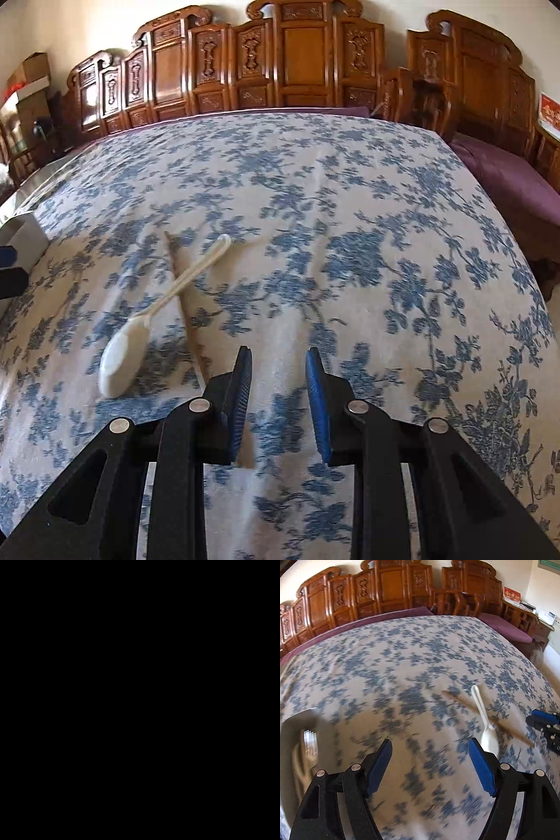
Compute the depth of the chopstick at pixel (509, 729) in camera coordinates.

19.2 cm

Estimate the distance that separates point (333, 758) and the chopstick at pixel (509, 729).

30.6 cm

Point (473, 814) from point (475, 729), distance?

13.6 cm

How far off is point (473, 814) from whoever took this picture?

11.7 cm

Let me know the depth of point (373, 640).

38.6 cm

